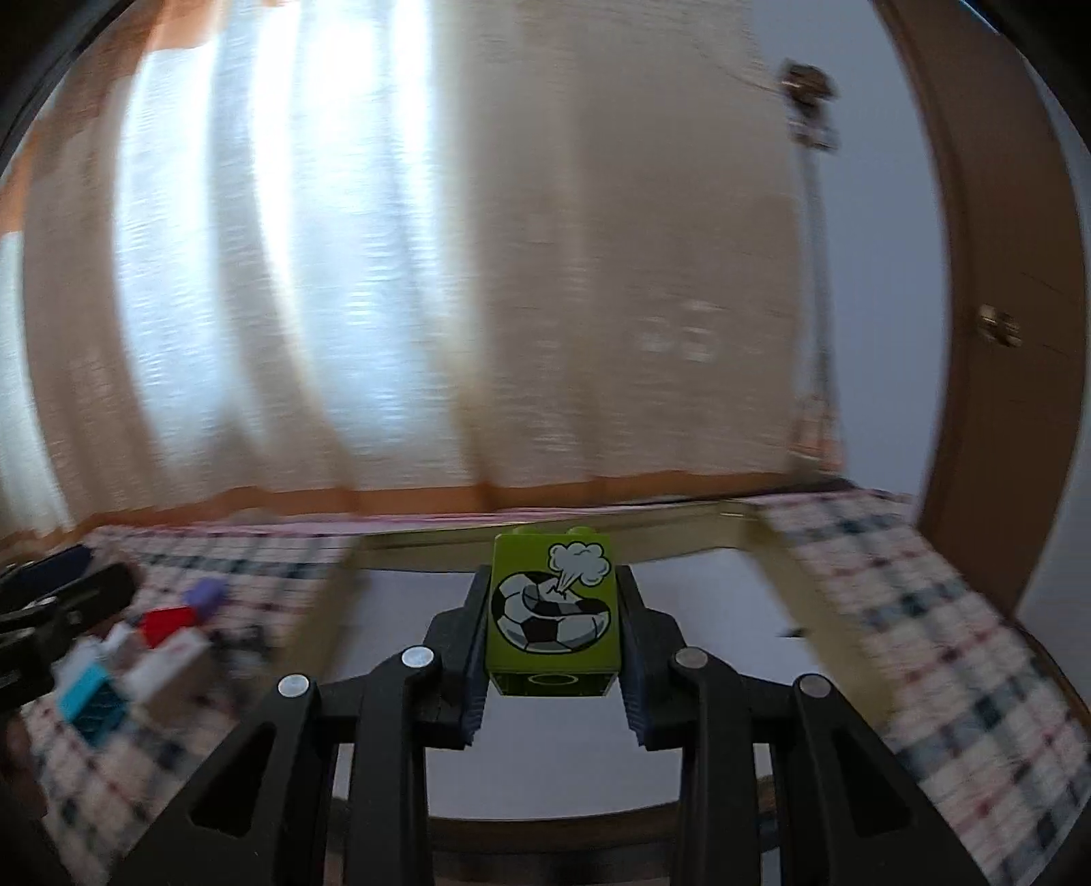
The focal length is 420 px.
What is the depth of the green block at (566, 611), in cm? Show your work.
Actual span: about 3.0 cm
Edge pixels: (489, 613), (617, 611)
Span in pixels = sqrt((617 - 489)^2 + (613 - 611)^2) = 128 px
Distance = focal length * actual span / span in pixels = 420 * 3.0 / 128 = 9.8 cm
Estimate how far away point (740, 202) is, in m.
0.264
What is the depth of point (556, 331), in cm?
32.5
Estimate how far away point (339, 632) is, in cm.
23.2
